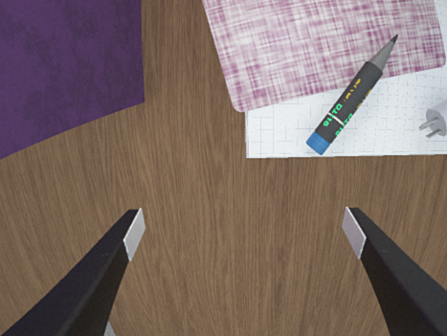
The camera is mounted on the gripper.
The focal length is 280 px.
Q1. Find the real distance, not the image one, between the spot at pixel <48, 101> and the marker seen at <350, 99>.
A1. Approximately 501 mm

Q2. Find the difference in distance from the camera, the spot at pixel <48, 101> versus the marker seen at <350, 99>.
A2. Approximately 239 mm

Q3. what's the real distance the spot at pixel <31, 262> to the spot at pixel <162, 315>
A3. Approximately 827 mm

